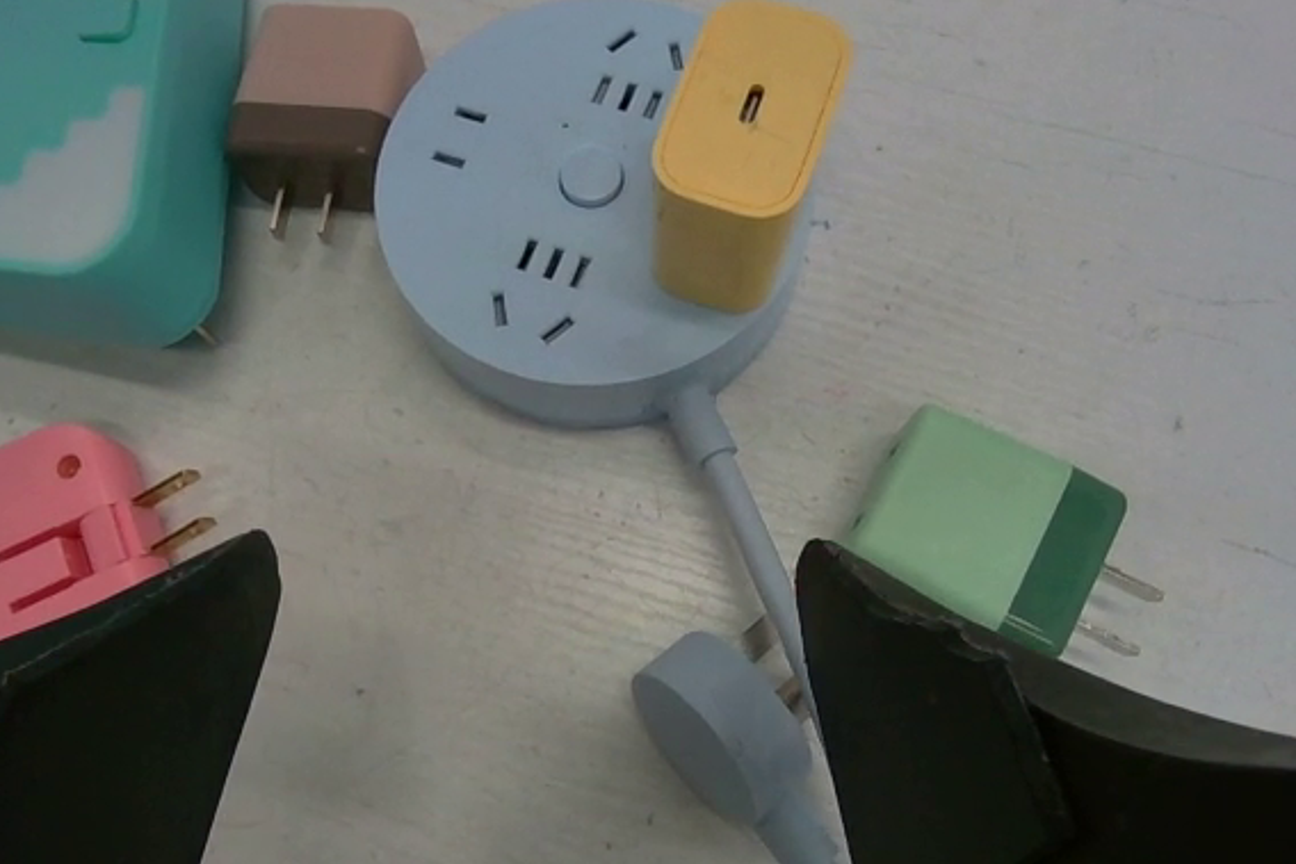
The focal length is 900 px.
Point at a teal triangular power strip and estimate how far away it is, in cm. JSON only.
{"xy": [35, 181], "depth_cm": 19.3}
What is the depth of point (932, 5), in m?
0.238
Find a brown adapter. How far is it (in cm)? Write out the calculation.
Location: (329, 74)
Edges: (278, 236), (355, 7)
Size in the image = √((355 - 278)² + (236 - 7)²) = 242 px
True size ≈ 6.0 cm
Depth = focal length × true size / size in the image = 900 × 6.0 / 242 = 22.3 cm
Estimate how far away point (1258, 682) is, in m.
0.190
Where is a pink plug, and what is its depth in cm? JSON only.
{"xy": [35, 530], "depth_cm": 20.3}
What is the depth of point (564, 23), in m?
0.211
